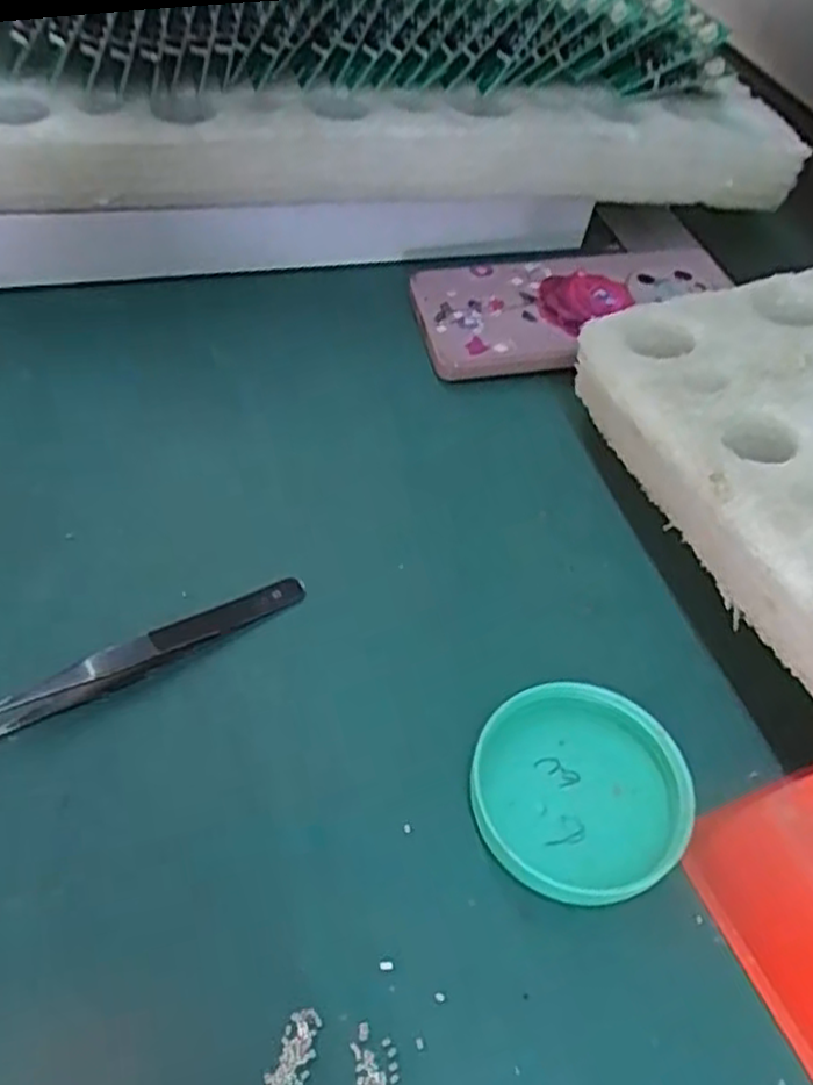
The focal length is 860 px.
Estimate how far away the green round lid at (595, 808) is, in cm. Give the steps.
Edge pixels: (470, 794), (695, 794)
True span: about 6.9 cm
Span in pixels = 695 - 470 = 225 px
Distance from the camera = focal length * true span / span in pixels = 860 * 6.9 / 225 = 26.4 cm
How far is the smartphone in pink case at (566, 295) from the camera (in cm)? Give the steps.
Edge pixels: (418, 321), (730, 285)
True span: about 15.1 cm
Span in pixels = sqrt((730 - 418)^2 + (321 - 285)^2) = 314 px
Distance from the camera = focal length * true span / span in pixels = 860 * 15.1 / 314 = 41.4 cm
